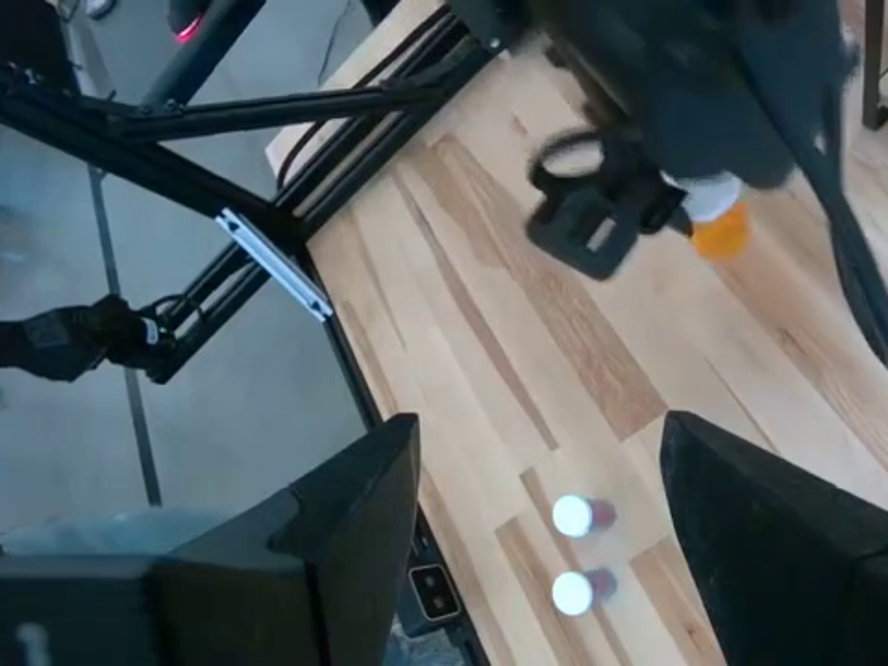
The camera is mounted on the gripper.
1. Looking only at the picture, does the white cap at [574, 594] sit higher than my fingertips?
No.
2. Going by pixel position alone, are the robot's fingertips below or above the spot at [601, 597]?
The robot's fingertips appear above the spot at [601, 597] in the photo.
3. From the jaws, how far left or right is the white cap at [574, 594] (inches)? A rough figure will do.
2 in to the right.
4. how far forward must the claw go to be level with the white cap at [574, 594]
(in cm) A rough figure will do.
Roughly 21 cm ahead of the tips.
